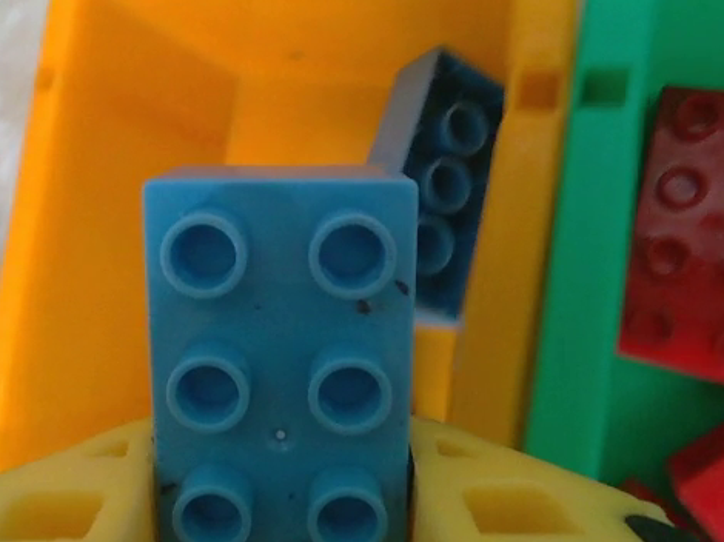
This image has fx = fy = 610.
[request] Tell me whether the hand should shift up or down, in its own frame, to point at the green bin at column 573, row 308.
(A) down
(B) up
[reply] (B)
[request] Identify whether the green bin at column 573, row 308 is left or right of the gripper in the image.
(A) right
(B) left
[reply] (A)
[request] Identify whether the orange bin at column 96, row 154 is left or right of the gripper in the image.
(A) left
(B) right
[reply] (A)
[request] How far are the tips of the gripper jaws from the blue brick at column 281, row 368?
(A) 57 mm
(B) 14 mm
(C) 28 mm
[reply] (C)
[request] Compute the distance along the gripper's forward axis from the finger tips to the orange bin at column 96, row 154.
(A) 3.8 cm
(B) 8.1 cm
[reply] (B)
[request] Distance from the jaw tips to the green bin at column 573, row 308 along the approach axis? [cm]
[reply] 0.8 cm
